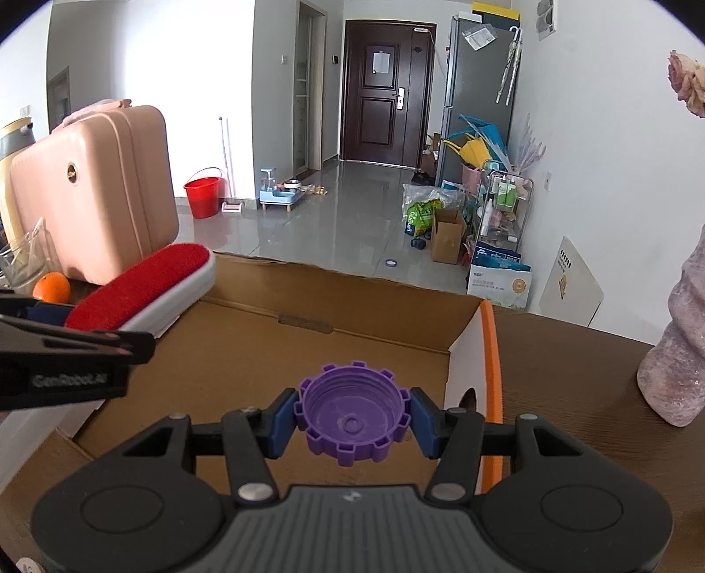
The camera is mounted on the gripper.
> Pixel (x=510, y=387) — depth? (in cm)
I'd estimate 27.2 cm.
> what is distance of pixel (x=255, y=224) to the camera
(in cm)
241.4 cm.
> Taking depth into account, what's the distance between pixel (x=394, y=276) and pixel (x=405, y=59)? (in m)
Close to 3.307 m.
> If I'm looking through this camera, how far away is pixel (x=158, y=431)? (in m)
That's 0.075 m.
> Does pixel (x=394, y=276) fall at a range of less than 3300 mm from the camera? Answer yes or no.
yes
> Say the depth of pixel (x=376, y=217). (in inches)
Depth: 101.9 in.
